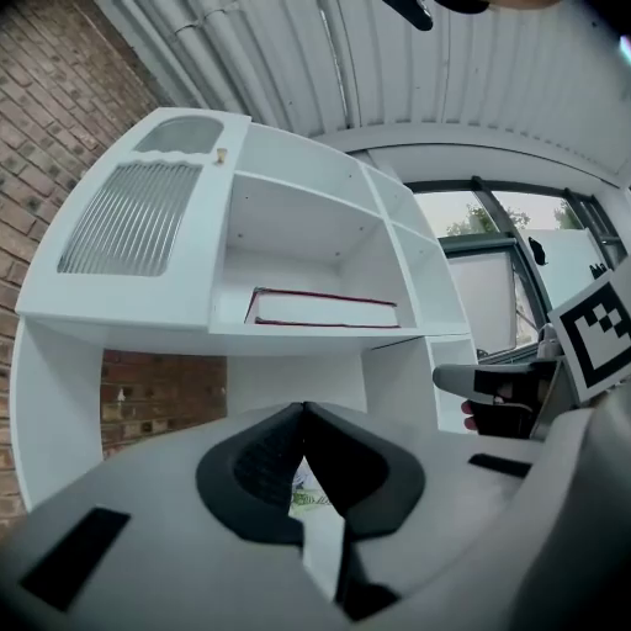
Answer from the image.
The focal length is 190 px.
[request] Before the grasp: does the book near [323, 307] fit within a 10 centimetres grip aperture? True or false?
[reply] True
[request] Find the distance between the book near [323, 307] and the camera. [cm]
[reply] About 28.8 centimetres from the camera.
